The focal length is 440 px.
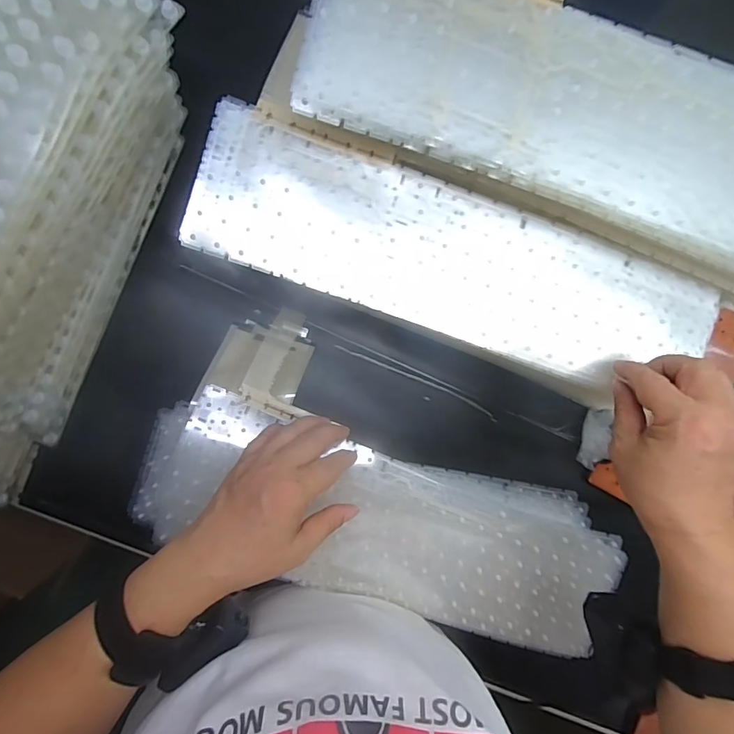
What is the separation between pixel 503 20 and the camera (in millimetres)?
287

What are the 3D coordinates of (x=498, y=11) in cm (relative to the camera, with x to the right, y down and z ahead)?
(8.5, -23.0, 28.7)

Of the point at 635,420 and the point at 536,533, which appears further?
the point at 536,533

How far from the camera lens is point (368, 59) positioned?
28.6 centimetres

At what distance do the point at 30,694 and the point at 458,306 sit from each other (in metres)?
0.379

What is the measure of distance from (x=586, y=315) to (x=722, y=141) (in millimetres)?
143

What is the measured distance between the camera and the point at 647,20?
1.739 ft

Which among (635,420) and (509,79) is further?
(635,420)

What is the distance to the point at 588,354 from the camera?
14.24 inches

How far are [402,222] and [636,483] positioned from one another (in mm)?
255

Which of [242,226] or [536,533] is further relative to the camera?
[536,533]

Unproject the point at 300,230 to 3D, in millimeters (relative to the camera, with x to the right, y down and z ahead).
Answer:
(-51, -105, 334)

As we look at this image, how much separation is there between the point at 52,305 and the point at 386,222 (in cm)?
30.8

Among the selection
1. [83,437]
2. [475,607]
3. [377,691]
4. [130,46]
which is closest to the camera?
[377,691]

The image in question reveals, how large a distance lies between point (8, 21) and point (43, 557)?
93.0 cm

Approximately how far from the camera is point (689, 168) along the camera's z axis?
31.0cm

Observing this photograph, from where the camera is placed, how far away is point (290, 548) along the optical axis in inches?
12.05

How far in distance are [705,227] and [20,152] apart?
0.479 meters

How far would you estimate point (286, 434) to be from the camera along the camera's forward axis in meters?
0.352

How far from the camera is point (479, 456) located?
49.9 cm

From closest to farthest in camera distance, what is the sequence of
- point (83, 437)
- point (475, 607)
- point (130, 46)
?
point (130, 46) → point (475, 607) → point (83, 437)

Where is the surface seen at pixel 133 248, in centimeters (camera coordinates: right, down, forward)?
(-24.2, -12.3, 44.7)

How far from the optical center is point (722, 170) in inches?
12.31
